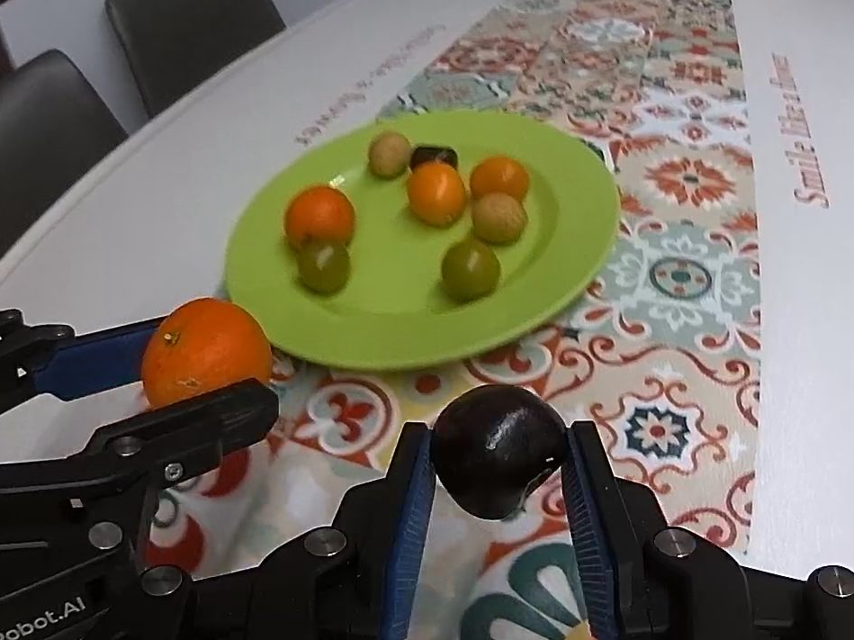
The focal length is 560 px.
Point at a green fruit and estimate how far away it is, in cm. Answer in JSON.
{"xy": [468, 267], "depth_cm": 25.2}
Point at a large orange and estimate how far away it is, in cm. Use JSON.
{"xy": [318, 211], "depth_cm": 28.0}
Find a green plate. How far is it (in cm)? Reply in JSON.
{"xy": [392, 320], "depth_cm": 25.3}
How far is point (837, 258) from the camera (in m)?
0.270
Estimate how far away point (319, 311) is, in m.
0.257
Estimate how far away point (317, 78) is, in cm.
51.6
